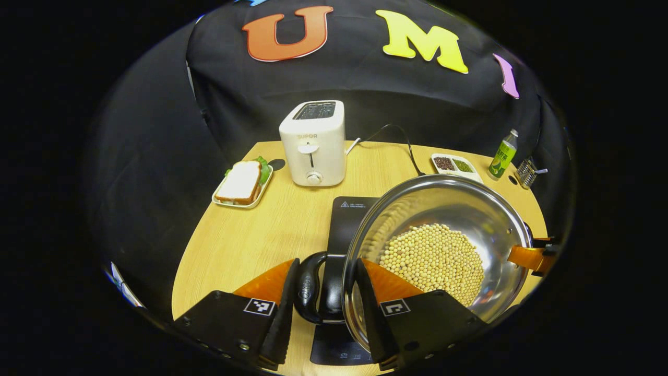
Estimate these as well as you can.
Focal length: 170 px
Input: The point at (x=303, y=209) is how far from the camera? A rough figure will do.
Output: approx. 13 in
Input: Need the farther of the point at (x=370, y=196) and the pot seen at (x=443, y=245) from the camera.
Output: the point at (x=370, y=196)
Input: I want to know how far the sandwich plate seen at (x=242, y=184) is from the point at (x=303, y=209). A rough figure will do.
Output: approx. 6 in
Input: If I drew a straight line from the pot seen at (x=443, y=245) to the worktop seen at (x=250, y=235), how long would it be? A rough figure will do.
Output: approx. 13 in
Input: Check: the point at (x=242, y=268) nearer than 20 in to camera? Reply YES or NO.
Output: YES
Input: If you stretched a string from the toaster seen at (x=313, y=143) straight to the induction cooktop seen at (x=342, y=219), how long would it be? A rough figure will do.
Output: approx. 6 in
